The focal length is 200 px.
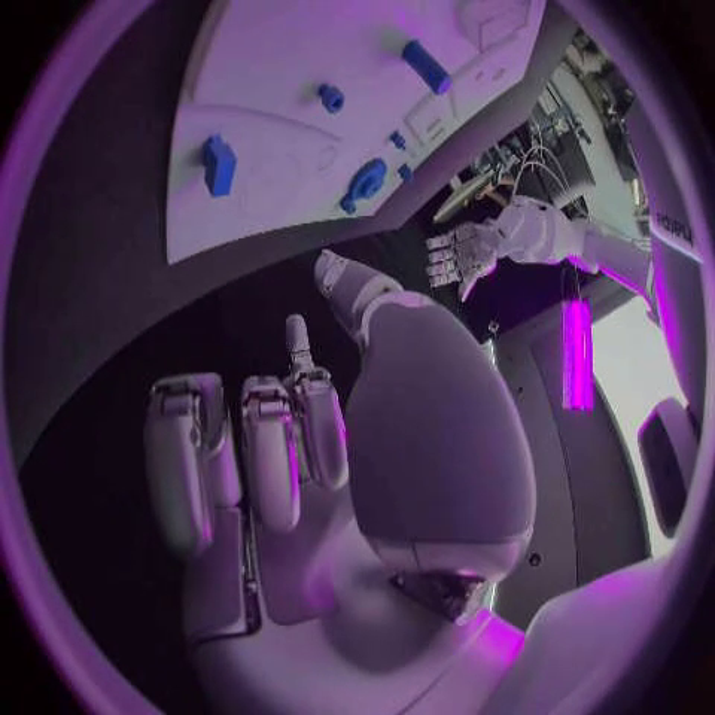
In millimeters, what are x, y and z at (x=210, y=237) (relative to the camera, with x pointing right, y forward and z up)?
(-126, 140, 86)

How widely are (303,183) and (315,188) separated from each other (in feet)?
0.081

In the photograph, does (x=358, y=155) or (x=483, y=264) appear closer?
(x=358, y=155)

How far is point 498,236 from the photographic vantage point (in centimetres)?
28.2

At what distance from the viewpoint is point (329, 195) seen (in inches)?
9.02

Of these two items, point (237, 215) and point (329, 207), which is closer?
point (237, 215)

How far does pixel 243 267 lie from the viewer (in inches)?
9.27

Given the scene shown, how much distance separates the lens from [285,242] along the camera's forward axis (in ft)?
0.883

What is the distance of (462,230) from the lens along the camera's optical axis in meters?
0.327

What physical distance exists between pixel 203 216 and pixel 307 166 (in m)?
0.102

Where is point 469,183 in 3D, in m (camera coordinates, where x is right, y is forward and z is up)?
(0.927, 1.192, 1.099)

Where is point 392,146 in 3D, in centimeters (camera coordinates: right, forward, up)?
(5.3, 20.6, 22.4)

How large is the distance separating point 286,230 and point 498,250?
363 mm

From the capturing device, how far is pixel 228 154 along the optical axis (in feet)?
0.243

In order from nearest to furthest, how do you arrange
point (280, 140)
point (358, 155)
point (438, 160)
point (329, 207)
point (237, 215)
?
point (280, 140), point (237, 215), point (358, 155), point (329, 207), point (438, 160)

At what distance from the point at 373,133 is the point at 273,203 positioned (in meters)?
0.124

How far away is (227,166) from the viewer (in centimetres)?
7.6

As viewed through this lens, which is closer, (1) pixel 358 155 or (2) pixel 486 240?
(1) pixel 358 155

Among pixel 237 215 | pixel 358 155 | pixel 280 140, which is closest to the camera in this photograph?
pixel 280 140

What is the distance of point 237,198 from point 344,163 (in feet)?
0.413

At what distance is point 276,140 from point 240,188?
0.042 metres

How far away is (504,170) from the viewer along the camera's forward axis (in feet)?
2.910

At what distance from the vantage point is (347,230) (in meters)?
0.411
